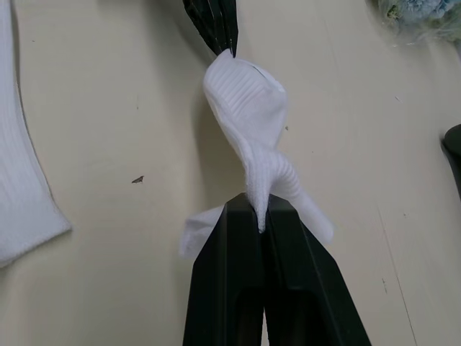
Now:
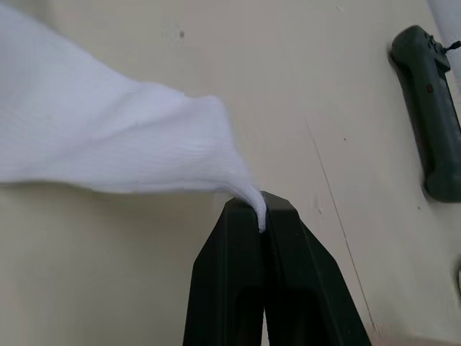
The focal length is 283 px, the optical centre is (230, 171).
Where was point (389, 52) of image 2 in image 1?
[442, 141]
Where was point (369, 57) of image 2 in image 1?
[422, 143]
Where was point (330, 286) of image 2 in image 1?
on the gripper
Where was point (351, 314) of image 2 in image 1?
on the gripper
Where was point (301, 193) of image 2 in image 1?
[367, 268]
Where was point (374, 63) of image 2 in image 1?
[427, 148]
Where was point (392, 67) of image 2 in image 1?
[442, 152]
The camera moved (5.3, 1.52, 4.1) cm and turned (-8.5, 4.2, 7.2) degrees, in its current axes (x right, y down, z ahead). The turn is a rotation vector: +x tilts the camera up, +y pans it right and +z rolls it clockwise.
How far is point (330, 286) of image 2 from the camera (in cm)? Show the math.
Same point in image 1: it moves with the camera, so can't triangulate
Depth by eye ≈ 6.0 cm
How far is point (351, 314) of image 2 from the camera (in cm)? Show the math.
Same point in image 1: it moves with the camera, so can't triangulate
Depth by eye ≈ 5.7 cm
